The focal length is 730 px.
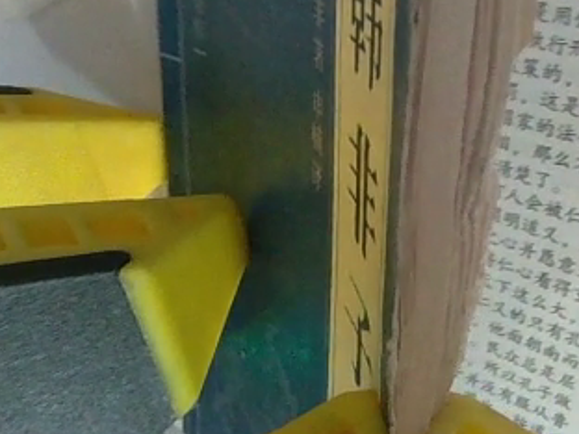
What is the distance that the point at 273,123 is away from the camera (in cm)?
13.3

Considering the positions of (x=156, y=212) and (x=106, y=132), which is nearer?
(x=156, y=212)

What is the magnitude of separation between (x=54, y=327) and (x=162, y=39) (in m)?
0.081

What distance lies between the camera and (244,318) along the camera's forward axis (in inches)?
6.49

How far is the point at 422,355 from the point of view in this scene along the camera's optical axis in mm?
85

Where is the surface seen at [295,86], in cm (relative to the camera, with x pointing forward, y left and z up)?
(12.2, -0.1, 2.2)

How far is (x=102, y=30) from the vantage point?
199mm

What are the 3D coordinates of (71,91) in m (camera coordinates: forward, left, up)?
(0.217, 0.061, 0.036)

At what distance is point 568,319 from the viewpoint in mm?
138

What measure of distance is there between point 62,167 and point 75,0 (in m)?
0.051

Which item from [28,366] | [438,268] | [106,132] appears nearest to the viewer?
[438,268]

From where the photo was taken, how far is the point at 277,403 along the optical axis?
157mm

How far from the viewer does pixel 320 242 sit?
12.5cm

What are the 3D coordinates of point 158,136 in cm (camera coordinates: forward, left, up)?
(18.8, 3.2, 2.0)

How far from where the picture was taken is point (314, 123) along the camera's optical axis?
119 millimetres

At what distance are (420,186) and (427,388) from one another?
0.024 metres

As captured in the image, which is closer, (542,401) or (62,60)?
(542,401)

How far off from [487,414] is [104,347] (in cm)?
6.5

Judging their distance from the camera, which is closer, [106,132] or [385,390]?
[385,390]

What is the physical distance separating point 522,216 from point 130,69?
11.2cm

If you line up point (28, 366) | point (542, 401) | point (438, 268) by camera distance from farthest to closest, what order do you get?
point (542, 401), point (28, 366), point (438, 268)

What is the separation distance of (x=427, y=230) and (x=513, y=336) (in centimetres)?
7.7

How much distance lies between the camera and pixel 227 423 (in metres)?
0.187
